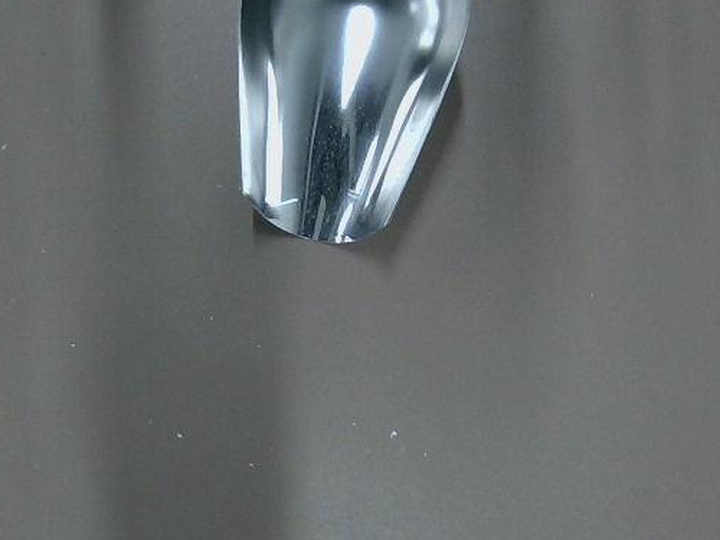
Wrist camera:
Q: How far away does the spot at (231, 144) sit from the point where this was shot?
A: 32.7 cm
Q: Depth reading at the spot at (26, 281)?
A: 32.5 cm
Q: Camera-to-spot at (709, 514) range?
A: 31.8 cm
